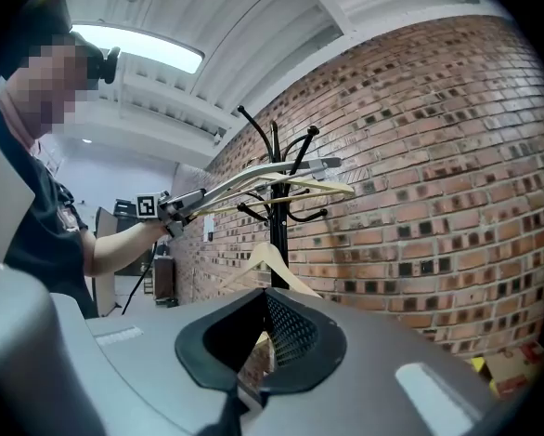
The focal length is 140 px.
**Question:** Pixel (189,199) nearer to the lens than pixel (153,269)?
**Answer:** yes

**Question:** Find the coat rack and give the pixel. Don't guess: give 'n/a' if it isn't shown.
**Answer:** (279,208)

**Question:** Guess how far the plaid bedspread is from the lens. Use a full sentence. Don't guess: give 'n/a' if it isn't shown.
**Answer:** n/a

